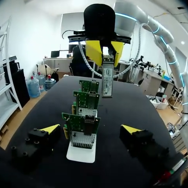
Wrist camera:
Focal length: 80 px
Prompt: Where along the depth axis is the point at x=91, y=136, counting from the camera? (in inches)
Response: It's about 5.9 in away.

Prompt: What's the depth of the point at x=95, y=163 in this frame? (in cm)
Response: Estimated at 17.0 cm.

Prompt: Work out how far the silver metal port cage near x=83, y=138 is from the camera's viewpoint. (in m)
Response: Roughly 0.154 m from the viewpoint.

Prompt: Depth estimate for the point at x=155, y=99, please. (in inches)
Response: Close to 65.6 in.

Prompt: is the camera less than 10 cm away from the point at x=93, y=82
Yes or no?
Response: No

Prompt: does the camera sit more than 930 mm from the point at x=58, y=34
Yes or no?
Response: Yes

